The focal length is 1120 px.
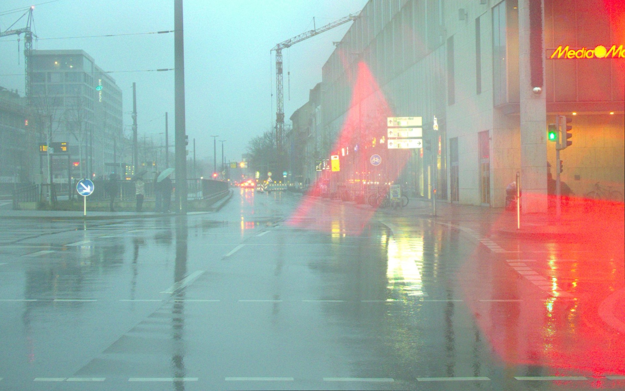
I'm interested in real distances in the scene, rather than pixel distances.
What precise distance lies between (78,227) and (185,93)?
347 inches

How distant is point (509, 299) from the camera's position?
50.9m

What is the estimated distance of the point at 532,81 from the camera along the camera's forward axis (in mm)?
45514

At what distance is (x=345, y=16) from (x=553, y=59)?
14523 millimetres

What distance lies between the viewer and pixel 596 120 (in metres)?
51.1

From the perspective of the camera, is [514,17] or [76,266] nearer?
[76,266]

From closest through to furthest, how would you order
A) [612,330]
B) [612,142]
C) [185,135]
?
1. [612,330]
2. [185,135]
3. [612,142]

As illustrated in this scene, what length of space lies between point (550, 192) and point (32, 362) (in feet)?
125

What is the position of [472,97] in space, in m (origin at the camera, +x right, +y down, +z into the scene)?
(8.39, -4.83, 57.69)

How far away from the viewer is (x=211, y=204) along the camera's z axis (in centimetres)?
5261

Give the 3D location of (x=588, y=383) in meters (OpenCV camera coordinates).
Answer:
(2.04, 1.40, 8.20)

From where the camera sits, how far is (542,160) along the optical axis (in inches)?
1774

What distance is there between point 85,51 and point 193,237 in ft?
32.6

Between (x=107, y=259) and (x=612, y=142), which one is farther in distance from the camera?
(x=612, y=142)

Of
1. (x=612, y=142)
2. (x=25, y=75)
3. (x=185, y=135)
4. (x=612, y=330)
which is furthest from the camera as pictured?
(x=612, y=142)

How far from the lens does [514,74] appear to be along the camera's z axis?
159 feet

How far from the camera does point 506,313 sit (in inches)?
2214

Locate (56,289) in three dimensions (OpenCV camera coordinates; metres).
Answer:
(-8.89, 3.40, 39.01)

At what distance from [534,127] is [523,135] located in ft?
19.1

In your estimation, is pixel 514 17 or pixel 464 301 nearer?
pixel 514 17

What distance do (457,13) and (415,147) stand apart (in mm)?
9325

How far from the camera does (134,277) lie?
39443mm

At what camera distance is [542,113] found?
148ft
